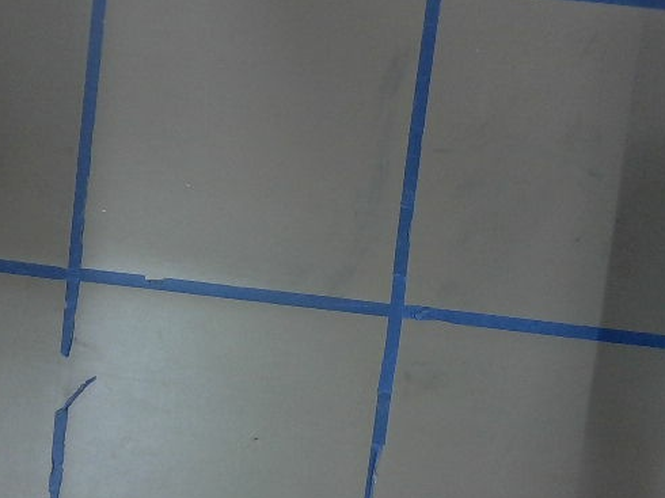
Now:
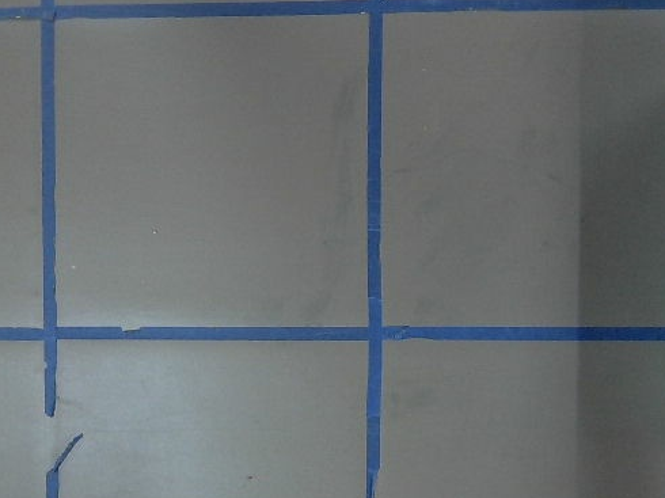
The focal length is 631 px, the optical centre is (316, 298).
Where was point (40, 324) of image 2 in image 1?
[64, 264]
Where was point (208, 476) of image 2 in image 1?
[214, 433]
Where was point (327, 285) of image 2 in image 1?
[354, 257]
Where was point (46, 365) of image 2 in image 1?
[67, 305]
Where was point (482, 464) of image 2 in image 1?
[486, 452]
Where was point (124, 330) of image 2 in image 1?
[147, 279]
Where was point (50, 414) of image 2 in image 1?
[66, 354]
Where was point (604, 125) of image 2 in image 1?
[652, 127]
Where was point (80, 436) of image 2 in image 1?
[93, 379]
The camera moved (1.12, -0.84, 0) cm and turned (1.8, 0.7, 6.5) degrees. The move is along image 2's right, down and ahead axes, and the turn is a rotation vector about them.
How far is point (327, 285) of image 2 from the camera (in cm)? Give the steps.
Same point in image 1: (354, 257)
Lens distortion: small
Without the rotation = (354, 257) rotated by (-1.8, -0.7, -6.5) degrees = (342, 273)
Disparity in x = 342 - 327 = 15 px
Pixels from centre = 342 - 316 = 26 px
Depth = (focal length * move right - pixels from centre * move ahead) / disparity = (631 * 1.12 - 26 * 0) / 15 = (706.72 - 0) / 15 = 706.72 / 15 = 47.1 cm
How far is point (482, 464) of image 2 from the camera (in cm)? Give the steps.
Same point in image 1: (486, 452)
Lens distortion: small
Without the rotation = (486, 452) rotated by (-1.8, -0.7, -6.5) degrees = (497, 453)
Disparity in x = 497 - 482 = 15 px
Pixels from centre = 497 - 316 = 181 px
Depth = (focal length * move right - pixels from centre * move ahead) / disparity = (631 * 1.12 - 181 * 0) / 15 = (706.72 - 0) / 15 = 706.72 / 15 = 47.1 cm
